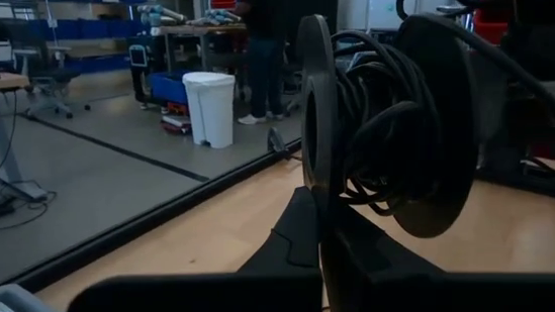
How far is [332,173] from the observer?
0.087 m

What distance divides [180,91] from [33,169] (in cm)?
132.9

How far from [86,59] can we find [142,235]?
5357 mm

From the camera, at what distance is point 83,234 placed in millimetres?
1772

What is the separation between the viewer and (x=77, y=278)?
35.1cm

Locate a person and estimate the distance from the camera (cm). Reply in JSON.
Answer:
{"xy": [263, 26], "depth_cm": 306.8}

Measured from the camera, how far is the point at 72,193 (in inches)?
86.67

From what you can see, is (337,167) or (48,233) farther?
(48,233)

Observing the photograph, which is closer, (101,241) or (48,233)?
(101,241)

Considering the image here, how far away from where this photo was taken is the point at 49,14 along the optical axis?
4639mm

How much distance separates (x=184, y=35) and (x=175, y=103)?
2.926 feet

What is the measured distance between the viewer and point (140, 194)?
2.184 meters

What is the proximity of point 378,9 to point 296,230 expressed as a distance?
516.7 centimetres

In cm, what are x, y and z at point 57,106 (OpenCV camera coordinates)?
(-258.7, -58.4, 392.6)

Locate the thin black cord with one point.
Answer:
[377,107]

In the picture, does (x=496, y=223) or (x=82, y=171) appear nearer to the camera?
(x=496, y=223)

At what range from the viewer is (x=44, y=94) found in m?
4.041

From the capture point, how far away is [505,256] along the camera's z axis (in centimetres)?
36.6

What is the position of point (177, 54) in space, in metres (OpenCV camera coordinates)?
(-1.122, -1.151, 3.709)
